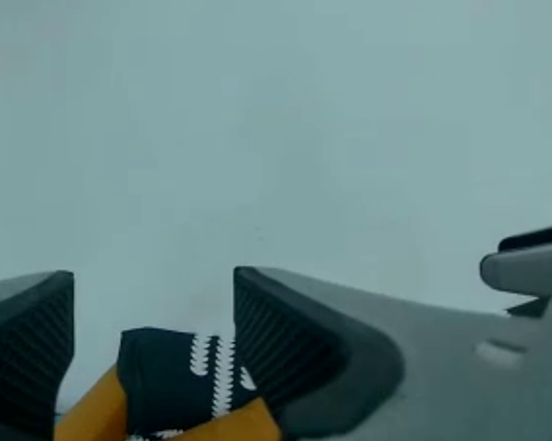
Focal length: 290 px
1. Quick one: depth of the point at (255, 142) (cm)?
Somewhere near 76.6 centimetres.
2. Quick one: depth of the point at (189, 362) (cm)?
Somewhere near 78.8 centimetres.
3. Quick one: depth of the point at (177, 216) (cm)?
Somewhere near 78.4 centimetres.
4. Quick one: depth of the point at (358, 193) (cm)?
Somewhere near 80.2 centimetres.
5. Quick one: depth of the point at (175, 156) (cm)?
Somewhere near 75.7 centimetres.
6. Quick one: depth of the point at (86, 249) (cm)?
Somewhere near 78.2 centimetres.
